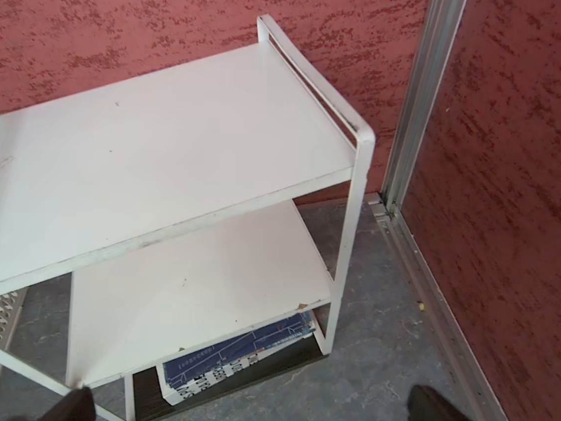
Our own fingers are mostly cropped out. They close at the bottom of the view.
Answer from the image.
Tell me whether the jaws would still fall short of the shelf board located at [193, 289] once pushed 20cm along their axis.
Yes.
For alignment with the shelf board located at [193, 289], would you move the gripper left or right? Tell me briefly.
Left, I think.
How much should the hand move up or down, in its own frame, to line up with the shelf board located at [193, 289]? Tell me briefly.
Move the gripper 15.0cm down.
